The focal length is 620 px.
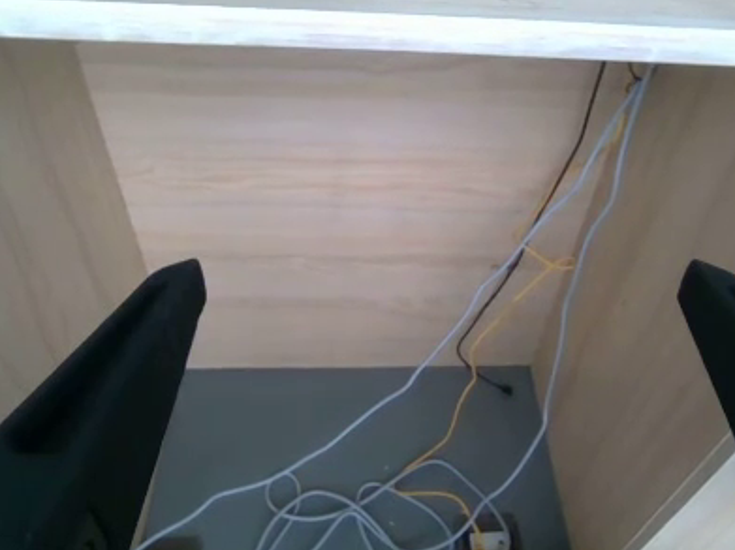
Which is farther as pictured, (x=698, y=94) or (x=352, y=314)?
(x=352, y=314)

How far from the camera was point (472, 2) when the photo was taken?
0.298m

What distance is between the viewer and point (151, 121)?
3.108 ft

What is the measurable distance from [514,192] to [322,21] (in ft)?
2.670

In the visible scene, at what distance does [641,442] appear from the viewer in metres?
0.876

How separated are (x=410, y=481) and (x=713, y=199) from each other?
0.757 meters

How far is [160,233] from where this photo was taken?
1.101m

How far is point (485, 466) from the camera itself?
4.004 ft

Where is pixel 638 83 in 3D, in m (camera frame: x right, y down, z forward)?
(0.373, -0.262, 0.863)

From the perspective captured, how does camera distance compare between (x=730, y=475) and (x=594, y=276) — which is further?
(x=594, y=276)

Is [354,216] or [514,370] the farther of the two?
[514,370]

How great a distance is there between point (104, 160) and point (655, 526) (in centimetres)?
94.7

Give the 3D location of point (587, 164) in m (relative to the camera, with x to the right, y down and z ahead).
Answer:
(0.342, -0.170, 0.971)

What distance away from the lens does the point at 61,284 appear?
0.809 m

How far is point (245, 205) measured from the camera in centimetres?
105.9

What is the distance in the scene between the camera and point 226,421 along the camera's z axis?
1.288 metres

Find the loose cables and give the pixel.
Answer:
[422, 500]

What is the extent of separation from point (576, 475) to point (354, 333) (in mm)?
506
